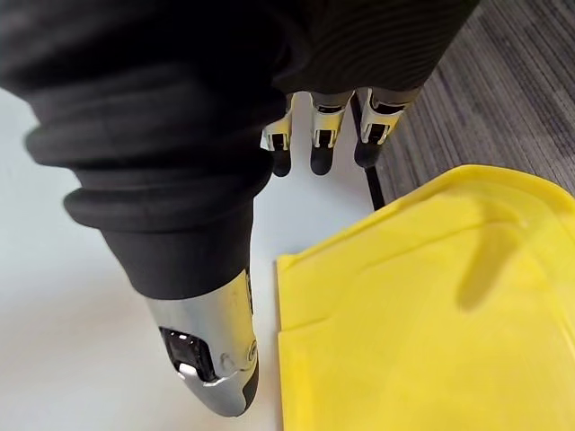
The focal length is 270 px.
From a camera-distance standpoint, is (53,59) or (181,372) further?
(181,372)

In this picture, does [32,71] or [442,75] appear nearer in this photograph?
[32,71]

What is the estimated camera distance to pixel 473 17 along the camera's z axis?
26.10 inches

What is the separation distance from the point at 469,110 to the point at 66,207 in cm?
79.1

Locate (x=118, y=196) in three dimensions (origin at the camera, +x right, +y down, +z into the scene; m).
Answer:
(-0.030, -0.005, 0.050)

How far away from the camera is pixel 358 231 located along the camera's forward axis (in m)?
0.30

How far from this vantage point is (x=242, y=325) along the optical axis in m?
0.07

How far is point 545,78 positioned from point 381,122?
642mm

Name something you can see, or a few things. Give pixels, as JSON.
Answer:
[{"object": "lid", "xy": [432, 313]}]

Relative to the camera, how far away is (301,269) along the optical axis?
364 millimetres

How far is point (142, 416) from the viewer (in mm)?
254

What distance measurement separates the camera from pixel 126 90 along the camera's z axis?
43 mm

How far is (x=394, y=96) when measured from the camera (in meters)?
0.11

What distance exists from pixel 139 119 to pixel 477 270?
244 millimetres

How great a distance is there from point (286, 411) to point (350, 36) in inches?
13.82

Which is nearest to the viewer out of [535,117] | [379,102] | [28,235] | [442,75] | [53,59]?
[53,59]

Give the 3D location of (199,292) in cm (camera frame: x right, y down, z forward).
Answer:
(-1.8, 1.5, 6.0)

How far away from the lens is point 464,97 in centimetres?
64.2
